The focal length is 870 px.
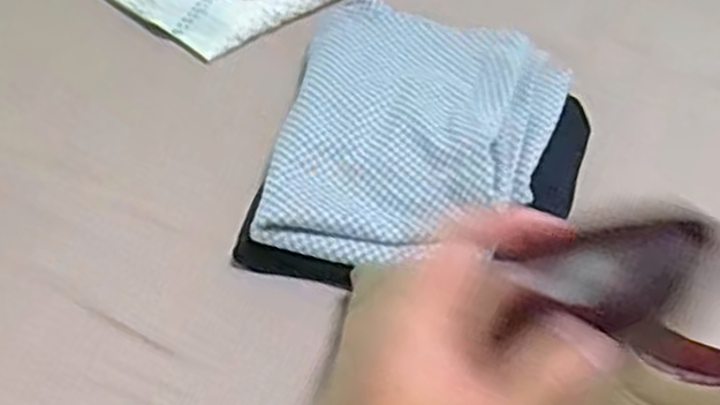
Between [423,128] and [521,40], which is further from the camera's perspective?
[521,40]

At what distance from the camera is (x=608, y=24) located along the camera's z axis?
0.811 meters

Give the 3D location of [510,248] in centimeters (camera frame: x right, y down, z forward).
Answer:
(5.3, 1.6, 30.6)

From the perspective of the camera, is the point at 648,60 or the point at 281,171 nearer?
the point at 281,171

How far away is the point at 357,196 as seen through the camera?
617 mm

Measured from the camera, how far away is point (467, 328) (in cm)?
29.3

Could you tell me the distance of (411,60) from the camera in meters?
0.699

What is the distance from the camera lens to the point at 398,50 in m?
0.710

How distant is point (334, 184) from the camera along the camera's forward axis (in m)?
0.625

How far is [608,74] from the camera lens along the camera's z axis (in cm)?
77.5

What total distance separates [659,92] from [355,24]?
27.7 cm

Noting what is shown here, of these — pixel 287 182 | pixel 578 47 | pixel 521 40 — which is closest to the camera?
pixel 287 182

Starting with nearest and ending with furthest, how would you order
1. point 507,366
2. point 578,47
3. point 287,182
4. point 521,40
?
point 507,366 → point 287,182 → point 521,40 → point 578,47

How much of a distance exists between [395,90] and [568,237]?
38.6cm

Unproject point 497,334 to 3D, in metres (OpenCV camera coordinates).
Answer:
(0.046, 0.044, 0.290)

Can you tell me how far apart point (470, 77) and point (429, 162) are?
93 millimetres

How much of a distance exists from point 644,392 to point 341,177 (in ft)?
0.827

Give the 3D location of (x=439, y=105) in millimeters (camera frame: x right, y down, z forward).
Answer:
(60, -73, 661)

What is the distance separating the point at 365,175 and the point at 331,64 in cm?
12.0

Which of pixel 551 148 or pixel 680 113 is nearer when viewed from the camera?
pixel 551 148

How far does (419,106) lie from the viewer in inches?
26.14

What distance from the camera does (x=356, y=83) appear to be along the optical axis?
685 mm

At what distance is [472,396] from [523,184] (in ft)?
1.138
